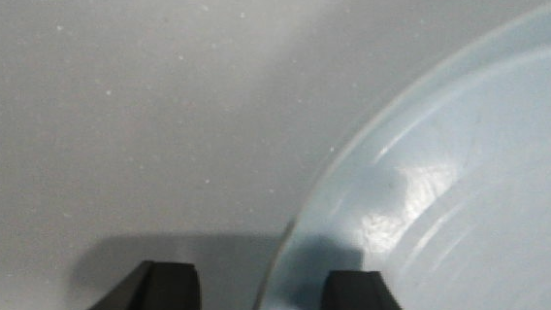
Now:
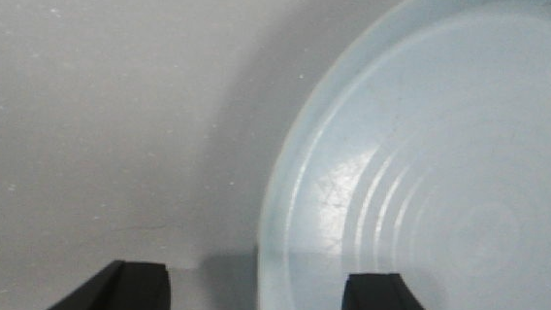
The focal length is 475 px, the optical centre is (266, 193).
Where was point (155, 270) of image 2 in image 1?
on the gripper
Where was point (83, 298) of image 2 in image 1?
on the gripper
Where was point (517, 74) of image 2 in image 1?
out of view
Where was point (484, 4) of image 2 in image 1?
out of view
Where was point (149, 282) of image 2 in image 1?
on the gripper
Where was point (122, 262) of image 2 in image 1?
on the gripper
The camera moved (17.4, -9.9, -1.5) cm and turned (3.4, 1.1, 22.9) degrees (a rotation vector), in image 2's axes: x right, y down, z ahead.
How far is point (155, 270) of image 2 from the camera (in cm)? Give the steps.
Same point in image 1: it moves with the camera, so can't triangulate
Estimated depth: about 11.1 cm
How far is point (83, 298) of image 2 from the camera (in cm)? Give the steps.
Same point in image 1: it moves with the camera, so can't triangulate
Estimated depth: about 9.3 cm
